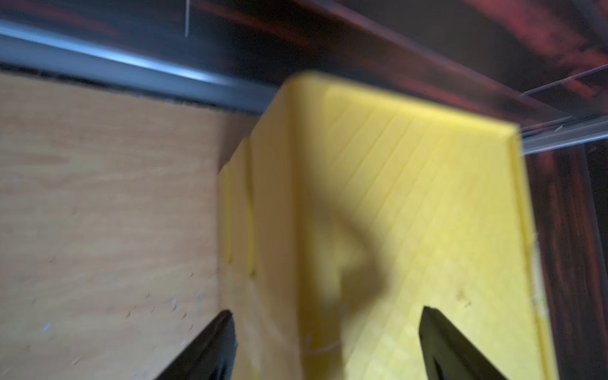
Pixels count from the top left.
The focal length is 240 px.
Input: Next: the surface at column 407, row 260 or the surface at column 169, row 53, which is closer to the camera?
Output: the surface at column 407, row 260
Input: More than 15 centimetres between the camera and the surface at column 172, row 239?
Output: yes
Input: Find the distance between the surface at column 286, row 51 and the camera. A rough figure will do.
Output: approx. 26 centimetres
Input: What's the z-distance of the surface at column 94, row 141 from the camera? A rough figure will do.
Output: approx. 25 centimetres
